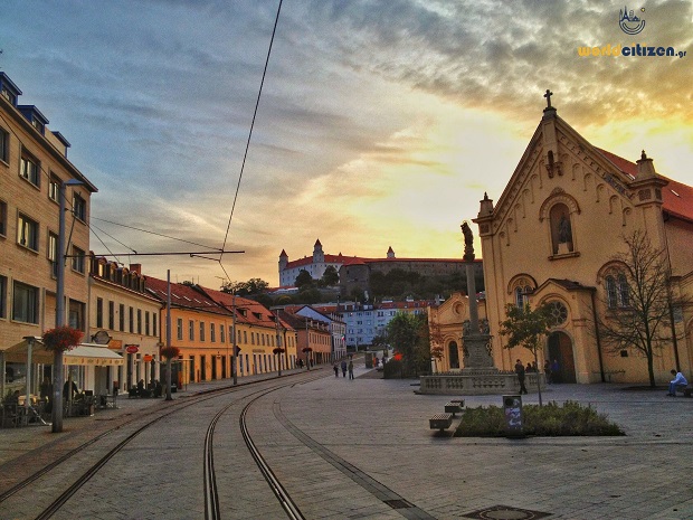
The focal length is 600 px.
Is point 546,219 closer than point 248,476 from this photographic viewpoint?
No

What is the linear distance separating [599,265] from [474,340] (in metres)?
11.3

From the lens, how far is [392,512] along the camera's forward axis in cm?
737

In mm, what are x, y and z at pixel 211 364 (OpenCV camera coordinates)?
(-12811, 9887, 56969)

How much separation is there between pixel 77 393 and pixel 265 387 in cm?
1808

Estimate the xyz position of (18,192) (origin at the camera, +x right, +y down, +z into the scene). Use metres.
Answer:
(-13.50, -2.76, 24.66)

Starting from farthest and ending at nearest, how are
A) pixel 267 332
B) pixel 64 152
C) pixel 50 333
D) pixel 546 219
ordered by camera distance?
pixel 267 332 > pixel 546 219 > pixel 64 152 > pixel 50 333

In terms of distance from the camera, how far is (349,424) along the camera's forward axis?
57.9 ft

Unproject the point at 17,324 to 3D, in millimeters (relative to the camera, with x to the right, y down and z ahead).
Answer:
(-13156, 2591, 23938)

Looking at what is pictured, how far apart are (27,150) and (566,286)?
2992 cm

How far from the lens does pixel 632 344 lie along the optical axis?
108 feet

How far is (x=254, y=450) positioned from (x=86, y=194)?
2614cm

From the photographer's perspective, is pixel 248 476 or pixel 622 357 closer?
pixel 248 476

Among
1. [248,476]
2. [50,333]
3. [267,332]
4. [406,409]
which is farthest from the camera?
[267,332]

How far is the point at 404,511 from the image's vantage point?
7422 millimetres

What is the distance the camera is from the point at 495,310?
1682 inches

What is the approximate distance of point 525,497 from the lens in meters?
8.01

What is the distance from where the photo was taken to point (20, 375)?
79.6 ft

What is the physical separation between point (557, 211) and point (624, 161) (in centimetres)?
762

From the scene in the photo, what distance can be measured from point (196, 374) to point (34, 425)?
3293 centimetres

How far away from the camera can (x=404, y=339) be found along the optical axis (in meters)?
54.2

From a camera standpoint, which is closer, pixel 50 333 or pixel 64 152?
pixel 50 333

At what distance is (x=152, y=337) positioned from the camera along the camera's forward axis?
1759 inches
